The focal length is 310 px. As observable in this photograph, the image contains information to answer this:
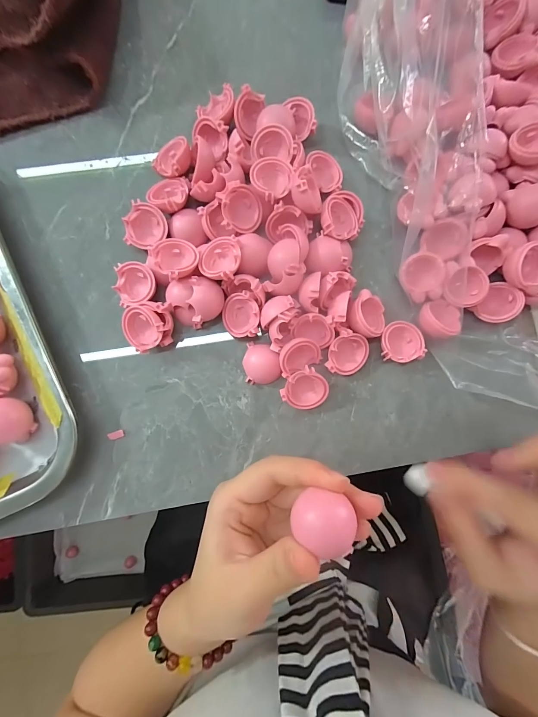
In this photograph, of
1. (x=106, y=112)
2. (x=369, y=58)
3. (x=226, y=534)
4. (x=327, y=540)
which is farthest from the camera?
(x=106, y=112)

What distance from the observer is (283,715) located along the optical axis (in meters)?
0.182

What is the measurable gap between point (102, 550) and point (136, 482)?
1003mm

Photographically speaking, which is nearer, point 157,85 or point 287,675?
point 287,675

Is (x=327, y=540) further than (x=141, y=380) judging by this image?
No

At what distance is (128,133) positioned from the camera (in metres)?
0.235

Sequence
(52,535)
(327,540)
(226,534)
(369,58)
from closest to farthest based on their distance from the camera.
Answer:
1. (327,540)
2. (226,534)
3. (369,58)
4. (52,535)

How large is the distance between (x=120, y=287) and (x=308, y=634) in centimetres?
28.7

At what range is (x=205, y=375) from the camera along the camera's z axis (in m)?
0.225

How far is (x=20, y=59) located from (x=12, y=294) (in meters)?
0.181

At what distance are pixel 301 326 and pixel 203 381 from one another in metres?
0.081

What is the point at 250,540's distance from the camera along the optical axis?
0.174 metres

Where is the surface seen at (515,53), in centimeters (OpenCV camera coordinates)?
(18.4, -22.8, 23.1)

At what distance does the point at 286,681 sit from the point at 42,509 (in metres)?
0.197

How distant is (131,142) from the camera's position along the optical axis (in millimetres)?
235

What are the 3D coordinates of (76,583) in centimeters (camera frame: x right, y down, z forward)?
(-55.8, 65.2, 89.6)

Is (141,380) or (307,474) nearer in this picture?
(307,474)

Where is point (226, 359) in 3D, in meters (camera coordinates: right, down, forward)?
(-0.031, 0.000, 0.225)

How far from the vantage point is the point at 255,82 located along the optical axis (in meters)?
0.247

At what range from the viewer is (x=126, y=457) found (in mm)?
217

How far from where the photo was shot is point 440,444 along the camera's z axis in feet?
0.742

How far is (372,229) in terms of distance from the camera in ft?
0.774

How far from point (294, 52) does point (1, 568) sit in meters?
1.325
